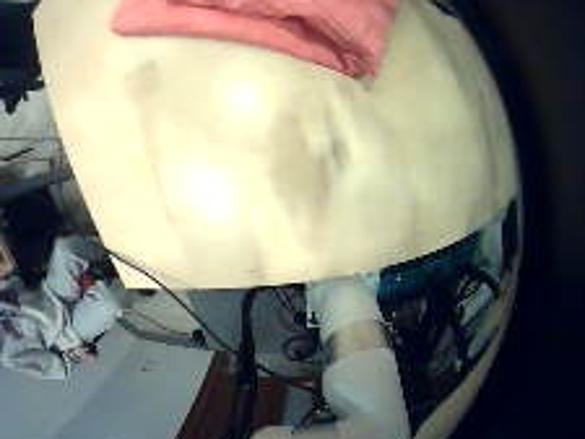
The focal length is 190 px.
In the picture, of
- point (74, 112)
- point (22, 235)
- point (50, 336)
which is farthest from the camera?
point (22, 235)

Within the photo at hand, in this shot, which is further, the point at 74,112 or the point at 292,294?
the point at 292,294

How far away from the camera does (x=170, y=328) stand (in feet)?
4.56

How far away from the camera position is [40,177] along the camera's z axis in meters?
0.38

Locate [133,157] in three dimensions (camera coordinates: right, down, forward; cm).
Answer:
(-21.7, -9.8, 21.0)

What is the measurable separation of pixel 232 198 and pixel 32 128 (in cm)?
219.9

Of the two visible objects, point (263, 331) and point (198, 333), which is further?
point (198, 333)

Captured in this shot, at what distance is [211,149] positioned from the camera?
0.23m

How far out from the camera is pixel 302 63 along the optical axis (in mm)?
209

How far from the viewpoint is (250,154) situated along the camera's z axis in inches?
9.33

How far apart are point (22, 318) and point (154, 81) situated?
125.2 centimetres

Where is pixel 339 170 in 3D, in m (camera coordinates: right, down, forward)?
(0.060, -0.058, 0.258)

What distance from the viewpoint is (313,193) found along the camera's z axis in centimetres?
26.5

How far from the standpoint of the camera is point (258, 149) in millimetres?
236

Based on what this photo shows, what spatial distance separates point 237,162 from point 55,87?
0.39 meters

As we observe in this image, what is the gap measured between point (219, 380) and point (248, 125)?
5.761 feet

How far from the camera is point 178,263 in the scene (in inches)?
11.23

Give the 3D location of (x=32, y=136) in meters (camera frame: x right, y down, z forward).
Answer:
(-2.095, -0.847, 0.533)

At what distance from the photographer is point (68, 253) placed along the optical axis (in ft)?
1.51

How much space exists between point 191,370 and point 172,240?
1.57 m

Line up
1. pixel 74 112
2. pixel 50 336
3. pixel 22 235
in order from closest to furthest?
pixel 74 112, pixel 50 336, pixel 22 235

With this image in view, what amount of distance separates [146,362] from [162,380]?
268mm
